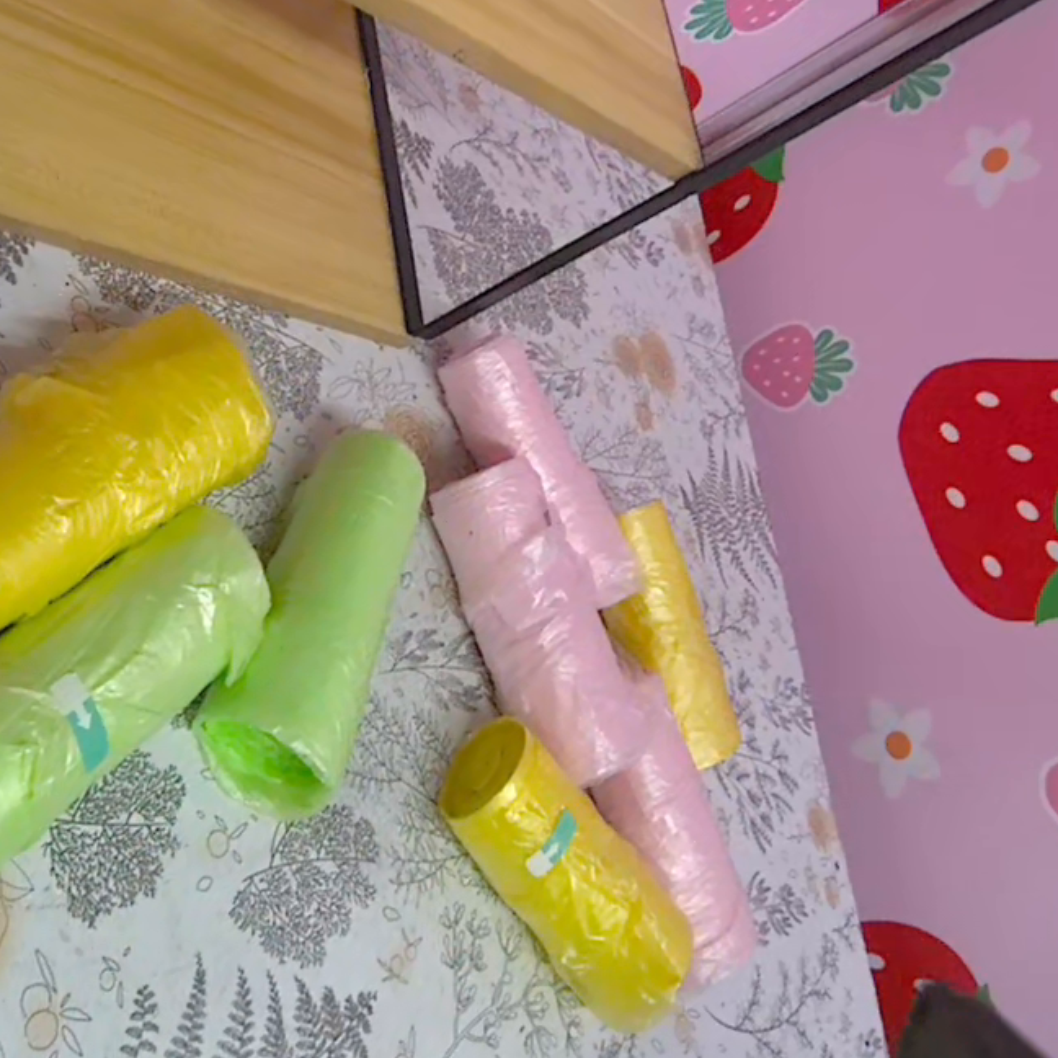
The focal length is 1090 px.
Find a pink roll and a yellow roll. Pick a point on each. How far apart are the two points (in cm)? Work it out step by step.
Pink roll: pixel (490, 382), depth ≈ 53.4 cm
Yellow roll: pixel (131, 430), depth ≈ 36.6 cm
Offset in the image plane ≈ 13.3 cm
Depth offset = 53.4 - 36.6 = 16.8 cm
Total distance = sqrt(offset in the image plane^2 + depth offset^2) = sqrt(13.3^2 + 16.8^2) = 21.4 cm
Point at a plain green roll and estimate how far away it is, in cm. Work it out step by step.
Pixel: (283, 715)
Edges: (246, 803), (401, 443)
Size in the image = sqrt((401 - 246)^2 + (803 - 443)^2) = 392 px
Actual size ≈ 14.6 cm
Depth = focal length * actual size / size in the image = 1090 * 14.6 / 392 = 40.6 cm
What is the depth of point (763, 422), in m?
0.861
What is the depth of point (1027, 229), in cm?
74.8
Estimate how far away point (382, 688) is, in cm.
46.8
